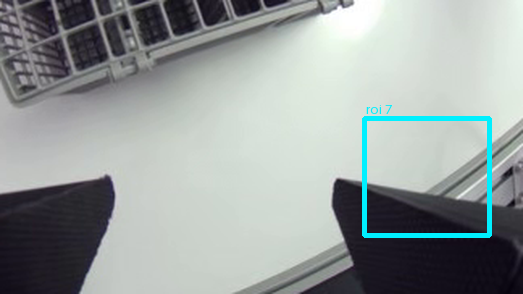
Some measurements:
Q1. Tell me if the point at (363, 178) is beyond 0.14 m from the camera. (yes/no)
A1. yes

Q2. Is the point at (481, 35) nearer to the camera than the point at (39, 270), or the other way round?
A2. the point at (39, 270)

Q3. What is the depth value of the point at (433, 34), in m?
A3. 0.319 m

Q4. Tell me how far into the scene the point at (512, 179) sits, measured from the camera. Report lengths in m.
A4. 0.330 m

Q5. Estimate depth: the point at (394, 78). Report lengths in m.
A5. 0.313 m

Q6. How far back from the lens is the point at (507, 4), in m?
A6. 0.345 m

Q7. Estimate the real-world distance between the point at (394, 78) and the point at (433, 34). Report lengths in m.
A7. 0.067 m

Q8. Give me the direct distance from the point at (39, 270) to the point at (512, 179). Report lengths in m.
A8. 0.415 m

